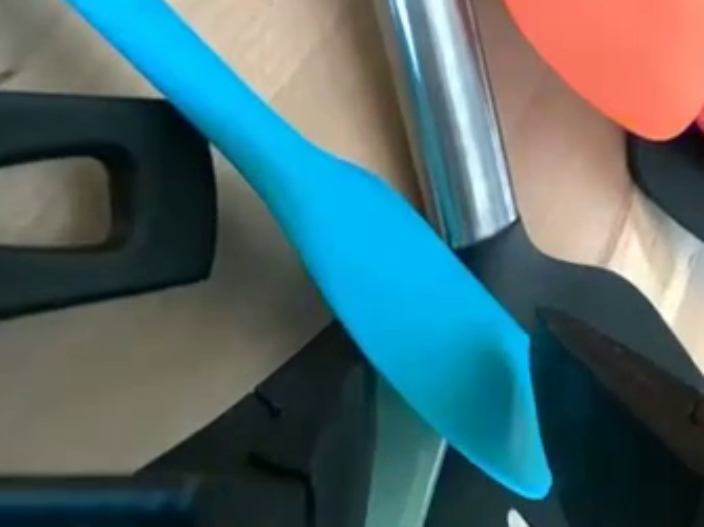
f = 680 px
- A mislabeled point sits on the orange turner located at (618,1) although it was supposed to mark the slim blue utensil located at (440,341). Is the mistake an offset to the right or left? Answer in JSON.
- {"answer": "right"}
- If a person has spotted the orange turner located at (618,1), is looking leftward in the picture the right advice for finding the slim blue utensil located at (440,341)? Answer in JSON.
- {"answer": "yes"}
